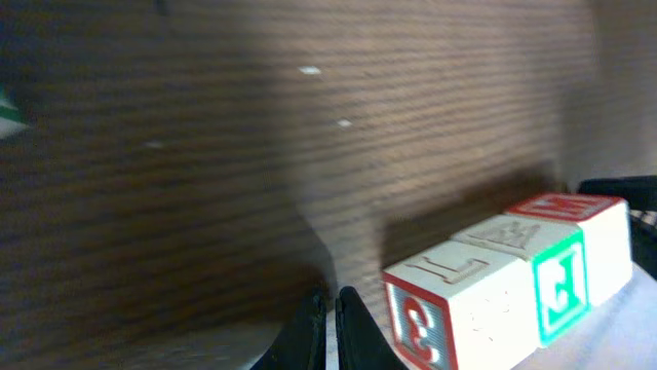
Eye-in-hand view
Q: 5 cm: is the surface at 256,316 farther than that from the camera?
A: yes
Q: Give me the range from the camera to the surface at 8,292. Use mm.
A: 67 mm
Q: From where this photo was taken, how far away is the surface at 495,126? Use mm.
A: 130 mm
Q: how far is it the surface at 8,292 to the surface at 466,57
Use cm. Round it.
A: 14 cm
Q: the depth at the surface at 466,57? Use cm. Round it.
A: 12 cm
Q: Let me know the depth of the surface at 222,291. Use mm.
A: 86 mm
